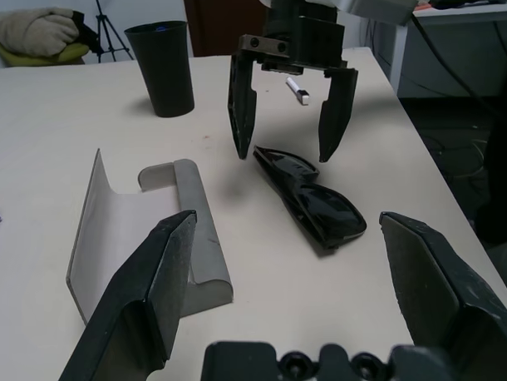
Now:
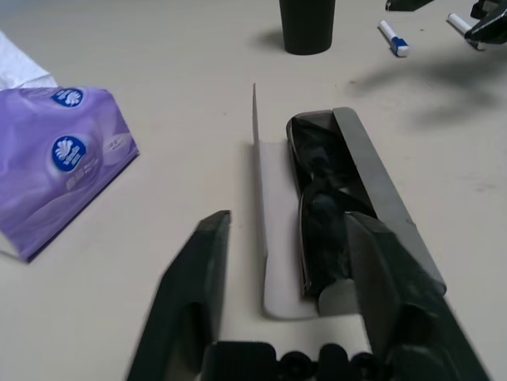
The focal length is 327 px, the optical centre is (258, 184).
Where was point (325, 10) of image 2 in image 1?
[181, 81]
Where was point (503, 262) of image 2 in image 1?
[287, 260]
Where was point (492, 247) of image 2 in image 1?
[282, 251]
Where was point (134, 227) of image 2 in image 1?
out of view
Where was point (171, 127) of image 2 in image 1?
[38, 191]
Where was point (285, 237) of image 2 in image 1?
hidden
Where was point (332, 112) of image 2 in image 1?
[173, 164]
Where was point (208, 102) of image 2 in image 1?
[78, 165]
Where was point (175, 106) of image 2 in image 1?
[46, 171]
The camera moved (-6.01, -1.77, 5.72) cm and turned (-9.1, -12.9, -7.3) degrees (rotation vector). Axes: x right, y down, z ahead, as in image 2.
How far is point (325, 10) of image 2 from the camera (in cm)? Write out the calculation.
Match in image 1: (181, 81)
Lens distortion: small
Without the rotation = (181, 81) rotated by (9.1, 12.9, 7.3) degrees = (271, 19)
Disparity in x = 271 - 325 = -54 px
Pixels from centre = 271 - 258 = 13 px
Depth = (focal length * move right - pixels from centre * move ahead) / disparity = (327 * (-6.01) - 13 * 5.72) / (-54) = (-1965.27 - 74.36) / (-54) = -2039.63 / (-54) = 37.8 cm
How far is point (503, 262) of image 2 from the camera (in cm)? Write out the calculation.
Match in image 1: (287, 260)
Lens distortion: small
Without the rotation = (287, 260) rotated by (9.1, 12.9, 7.3) degrees = (355, 217)
Disparity in x = 355 - 503 = -148 px
Pixels from centre = 355 - 258 = 97 px
Depth = (focal length * move right - pixels from centre * move ahead) / disparity = (327 * (-6.01) - 97 * 5.72) / (-148) = (-1965.27 - 554.84) / (-148) = -2520.11 / (-148) = 17.0 cm
